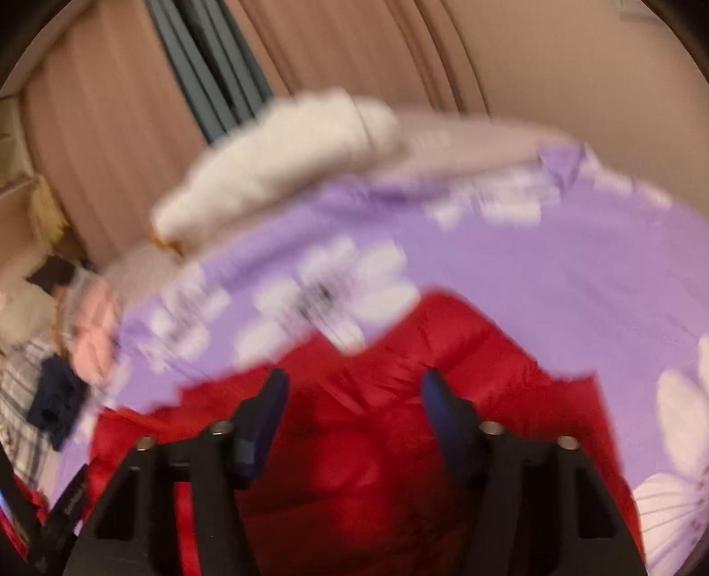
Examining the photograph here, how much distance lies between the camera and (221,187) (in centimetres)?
44.3

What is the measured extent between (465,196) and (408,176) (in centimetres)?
8.7

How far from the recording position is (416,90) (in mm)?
920

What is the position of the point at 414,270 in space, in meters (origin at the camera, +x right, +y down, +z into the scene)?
(0.062, -0.018, 0.284)

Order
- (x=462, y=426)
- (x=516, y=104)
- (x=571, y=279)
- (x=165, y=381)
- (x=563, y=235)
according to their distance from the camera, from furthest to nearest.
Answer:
1. (x=516, y=104)
2. (x=165, y=381)
3. (x=563, y=235)
4. (x=571, y=279)
5. (x=462, y=426)

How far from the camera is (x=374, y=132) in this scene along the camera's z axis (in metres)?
0.415

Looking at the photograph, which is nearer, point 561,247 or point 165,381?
point 561,247

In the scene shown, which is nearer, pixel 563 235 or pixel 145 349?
pixel 563 235

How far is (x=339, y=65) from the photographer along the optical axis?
0.834 metres

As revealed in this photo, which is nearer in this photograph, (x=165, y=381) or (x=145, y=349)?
(x=165, y=381)

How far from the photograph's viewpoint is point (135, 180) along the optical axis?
3.061 feet

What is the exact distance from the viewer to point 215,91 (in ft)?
2.660

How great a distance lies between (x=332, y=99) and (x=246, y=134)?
173mm

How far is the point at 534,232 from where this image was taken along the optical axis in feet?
0.804

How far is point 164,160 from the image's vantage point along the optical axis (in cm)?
92.9

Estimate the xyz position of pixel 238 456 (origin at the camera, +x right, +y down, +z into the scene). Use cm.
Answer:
(-3.3, 4.8, 6.4)

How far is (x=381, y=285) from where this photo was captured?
0.955 ft

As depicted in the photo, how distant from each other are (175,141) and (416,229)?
1.164m

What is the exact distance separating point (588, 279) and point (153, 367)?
59.1 cm

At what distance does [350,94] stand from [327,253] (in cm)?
89.3

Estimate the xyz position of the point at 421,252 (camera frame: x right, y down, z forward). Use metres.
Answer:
(0.074, -0.040, 0.301)

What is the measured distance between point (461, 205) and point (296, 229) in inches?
9.32

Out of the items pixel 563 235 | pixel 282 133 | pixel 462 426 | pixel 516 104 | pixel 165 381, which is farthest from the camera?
pixel 516 104
